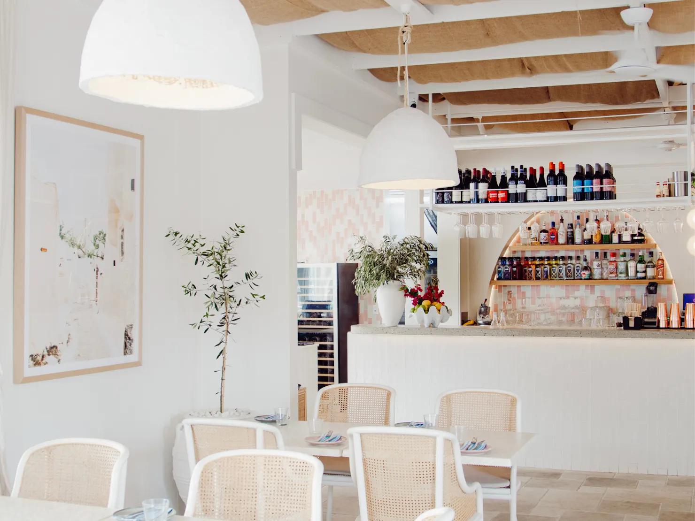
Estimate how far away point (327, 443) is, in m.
3.55
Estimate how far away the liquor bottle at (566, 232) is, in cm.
828.9
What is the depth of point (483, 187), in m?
6.23
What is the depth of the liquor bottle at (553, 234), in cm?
833.6
